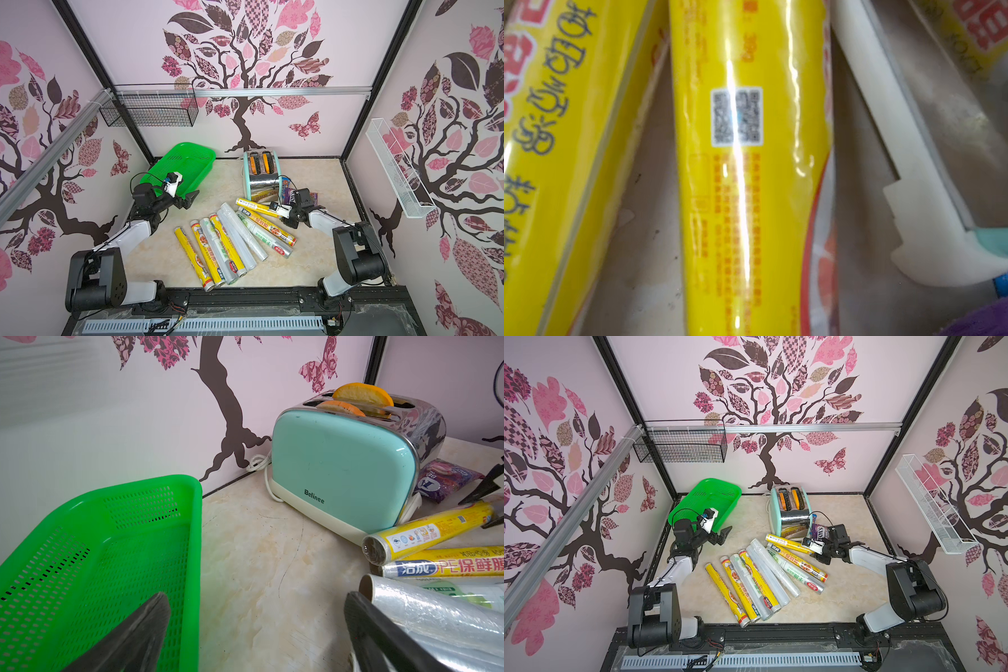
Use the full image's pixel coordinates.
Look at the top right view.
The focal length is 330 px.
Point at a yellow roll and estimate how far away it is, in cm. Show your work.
Position in the image: (746, 157)
Endpoints: (681, 225), (832, 218)
Size in pixels = √((832 - 681)² + (225 - 218)²) = 151 px
True size ≈ 3.5 cm
Distance from the camera = focal length × true size / size in pixels = 330 × 3.5 / 151 = 7.6 cm
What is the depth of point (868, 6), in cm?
10.2
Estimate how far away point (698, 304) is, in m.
0.074
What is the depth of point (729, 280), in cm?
7.1
